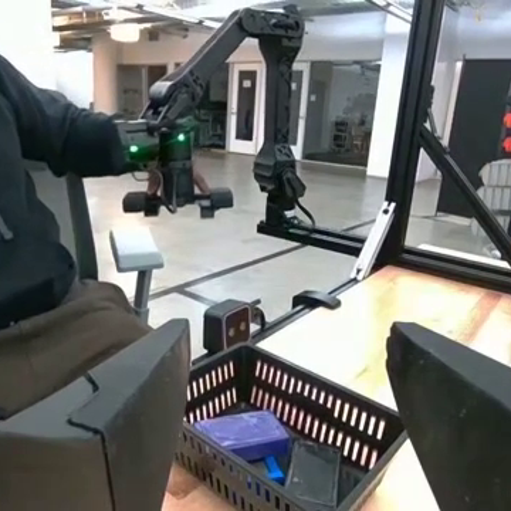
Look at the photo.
- TCP correction for the tray at column 244, row 381: 0.008 metres left and 0.177 metres down
- fingers to the tray at column 244, row 381 forward along the approach axis: 0.231 metres
